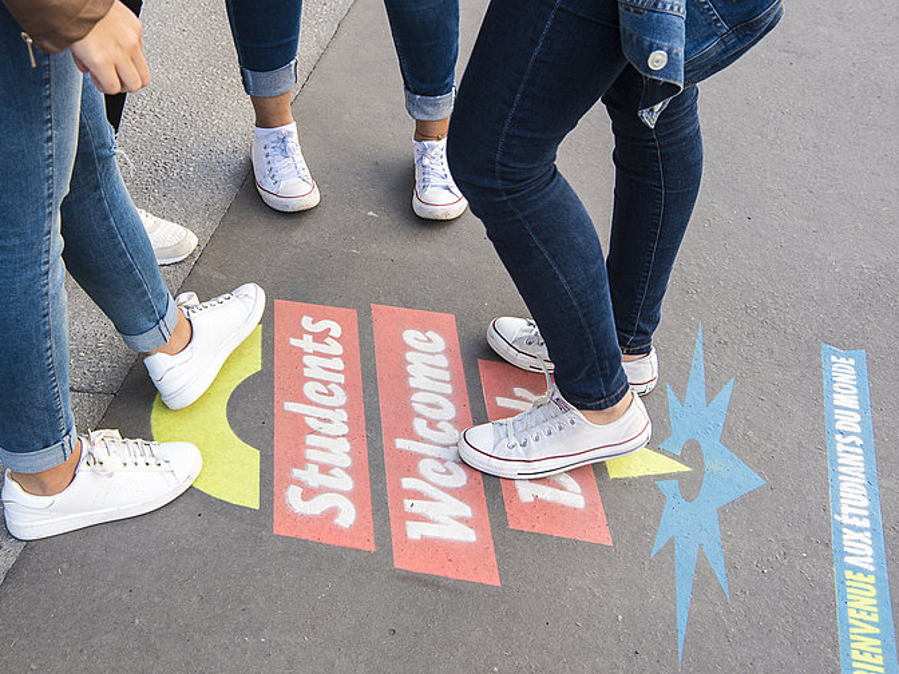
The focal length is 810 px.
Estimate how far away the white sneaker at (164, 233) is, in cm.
224.2
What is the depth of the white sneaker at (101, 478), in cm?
161.1
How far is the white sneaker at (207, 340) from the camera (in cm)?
191.7
